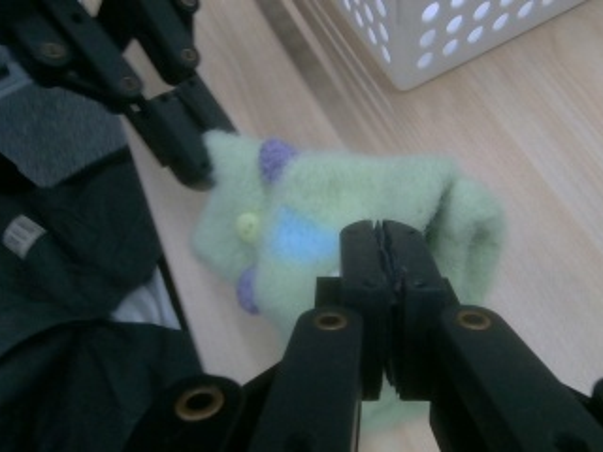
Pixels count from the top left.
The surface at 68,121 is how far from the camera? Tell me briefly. Roughly 112.7cm from the viewpoint.
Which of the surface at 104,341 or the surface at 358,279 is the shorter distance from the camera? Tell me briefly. The closer one is the surface at 358,279.
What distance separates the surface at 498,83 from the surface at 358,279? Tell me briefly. Approximately 19.5cm.
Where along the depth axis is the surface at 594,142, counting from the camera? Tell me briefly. The surface at 594,142 sits about 19.6cm away.
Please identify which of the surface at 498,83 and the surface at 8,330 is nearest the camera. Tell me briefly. The surface at 498,83 is the nearer one.
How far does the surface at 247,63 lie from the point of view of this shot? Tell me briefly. The depth is 26.1cm.
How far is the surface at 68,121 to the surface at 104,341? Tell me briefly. Around 101.5cm.
